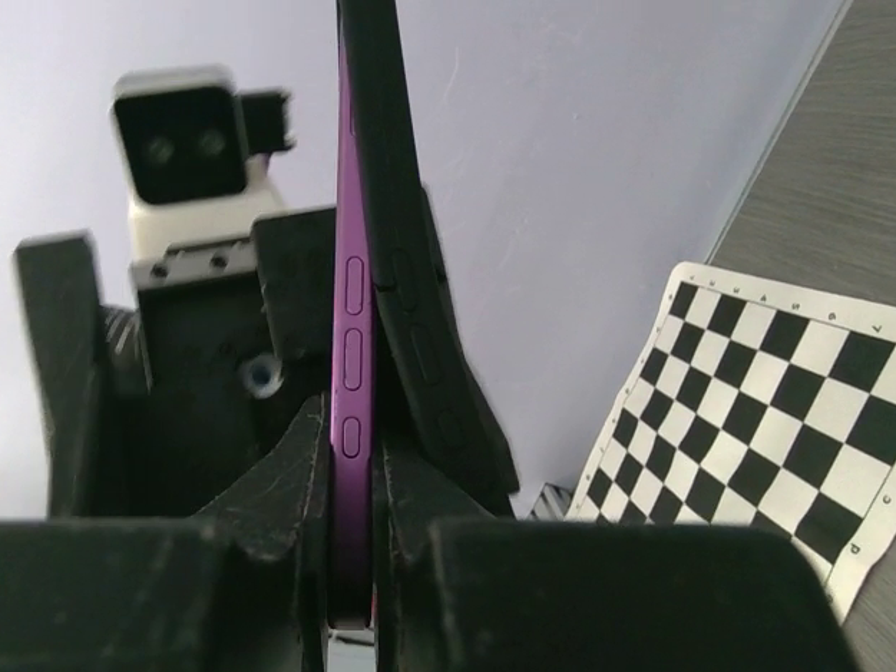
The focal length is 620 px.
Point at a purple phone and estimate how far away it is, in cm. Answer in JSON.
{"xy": [351, 401], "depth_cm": 10.8}
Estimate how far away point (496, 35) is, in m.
0.605
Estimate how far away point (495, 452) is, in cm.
11.3
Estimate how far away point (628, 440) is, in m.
0.661
